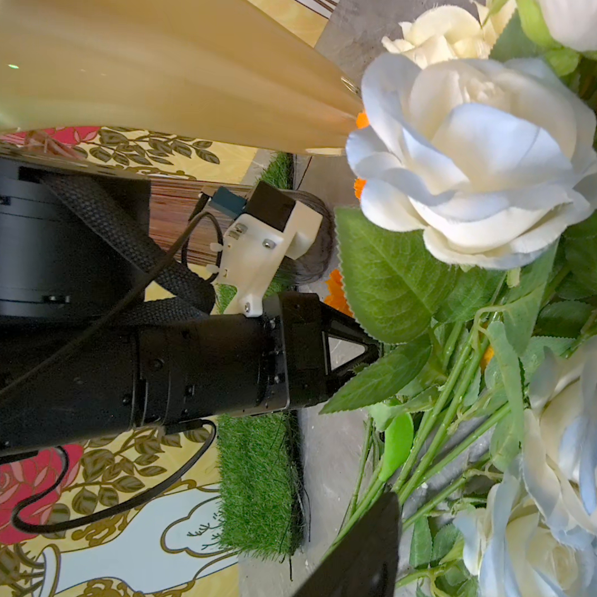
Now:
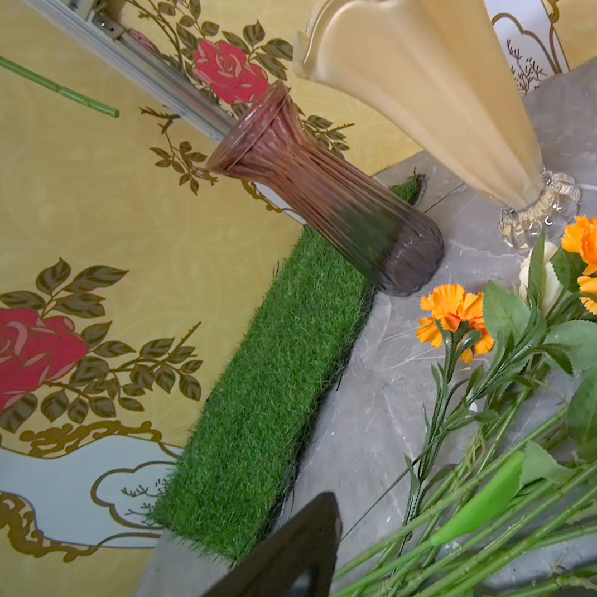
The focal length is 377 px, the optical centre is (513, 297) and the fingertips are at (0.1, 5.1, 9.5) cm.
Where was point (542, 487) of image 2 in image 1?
[425, 416]
